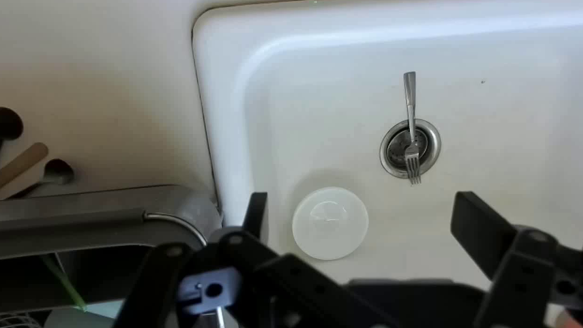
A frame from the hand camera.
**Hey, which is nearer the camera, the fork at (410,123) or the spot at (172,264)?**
The spot at (172,264) is nearer the lens.

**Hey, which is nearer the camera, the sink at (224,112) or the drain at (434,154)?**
The sink is nearer the lens.

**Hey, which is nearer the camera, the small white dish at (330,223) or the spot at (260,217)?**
The spot at (260,217) is nearer the lens.

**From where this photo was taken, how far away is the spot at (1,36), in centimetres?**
Close to 35.3 cm.

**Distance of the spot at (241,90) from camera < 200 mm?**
Nope.

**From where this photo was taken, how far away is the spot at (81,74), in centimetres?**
The spot at (81,74) sits about 36.9 cm away.

